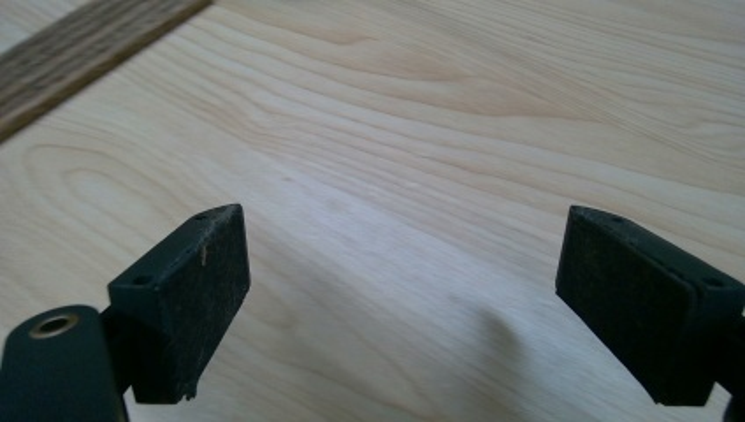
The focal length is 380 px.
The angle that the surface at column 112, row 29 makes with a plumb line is 87°.
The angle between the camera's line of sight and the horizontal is 59°.
